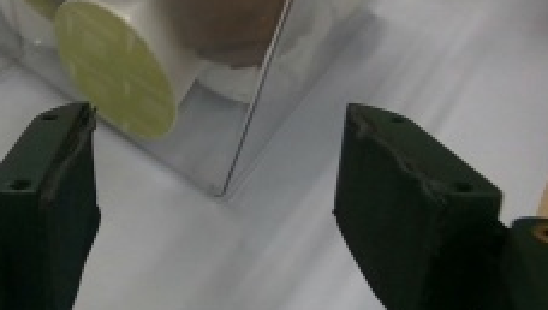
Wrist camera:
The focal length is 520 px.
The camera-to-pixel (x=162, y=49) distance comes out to 14.8 centimetres.
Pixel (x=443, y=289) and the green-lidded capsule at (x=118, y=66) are 11.8 centimetres apart.
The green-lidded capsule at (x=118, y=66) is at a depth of 16.1 centimetres.
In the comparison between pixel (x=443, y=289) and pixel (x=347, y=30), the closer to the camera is pixel (x=443, y=289).
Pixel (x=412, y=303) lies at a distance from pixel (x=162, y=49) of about 9.9 centimetres.
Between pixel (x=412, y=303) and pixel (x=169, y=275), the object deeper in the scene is pixel (x=169, y=275).
